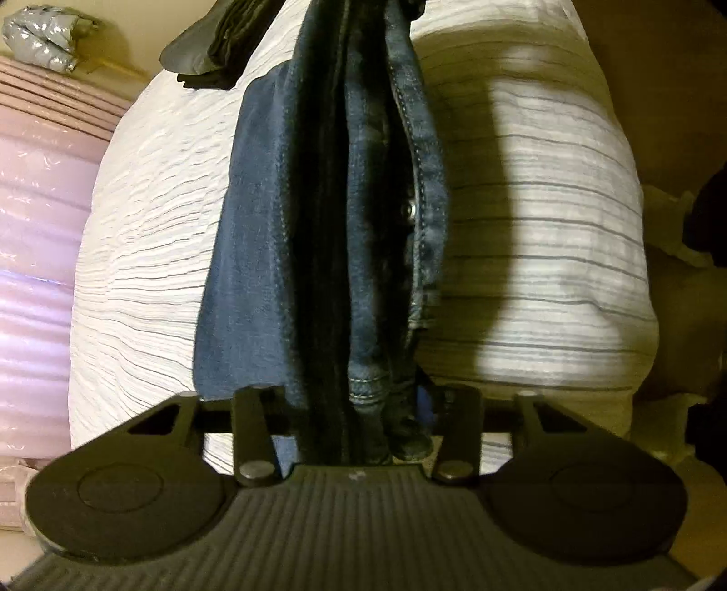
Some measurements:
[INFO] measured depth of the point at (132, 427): 7.0cm
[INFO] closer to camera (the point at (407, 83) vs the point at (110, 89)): The point at (407, 83)
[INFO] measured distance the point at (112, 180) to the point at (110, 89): 114.3cm
